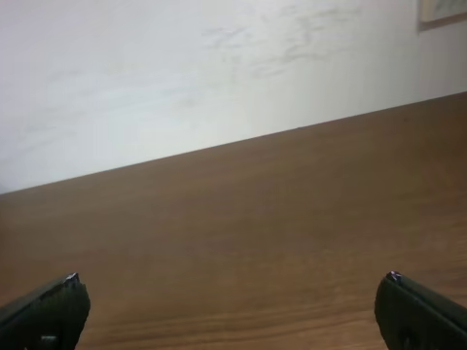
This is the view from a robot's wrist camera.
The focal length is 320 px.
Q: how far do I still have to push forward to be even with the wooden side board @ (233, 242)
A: ~0.235 metres
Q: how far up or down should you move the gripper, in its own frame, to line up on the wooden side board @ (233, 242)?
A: 0.158 metres down
